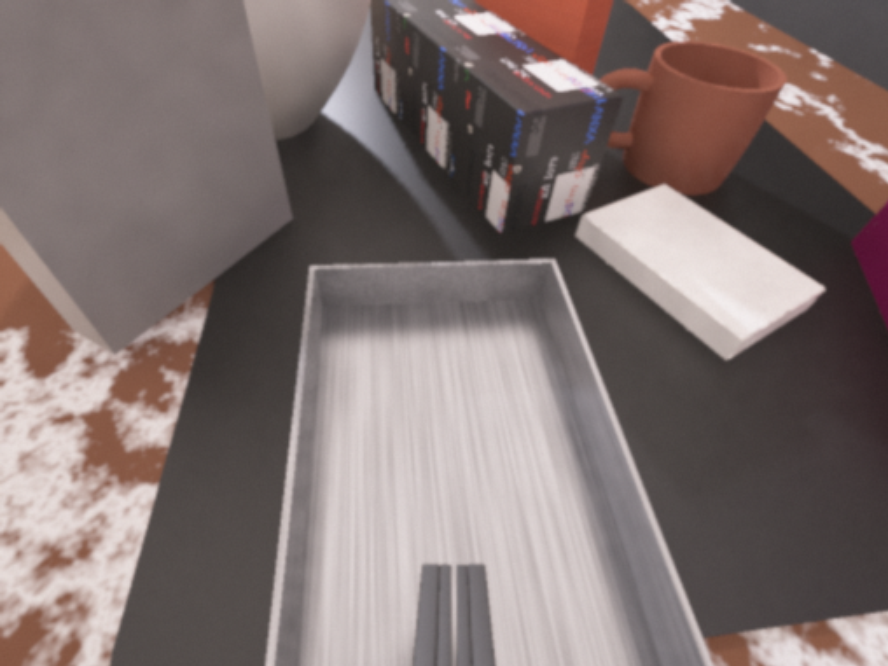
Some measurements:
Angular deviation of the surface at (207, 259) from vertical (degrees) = 0 deg
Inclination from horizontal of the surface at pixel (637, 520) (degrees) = 90 deg
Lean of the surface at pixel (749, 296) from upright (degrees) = 90 deg
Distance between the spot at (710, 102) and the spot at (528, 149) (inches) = 4.5 inches
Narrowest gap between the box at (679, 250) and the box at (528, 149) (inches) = 0.6 inches
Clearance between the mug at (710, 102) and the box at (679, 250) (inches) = 0.8 inches
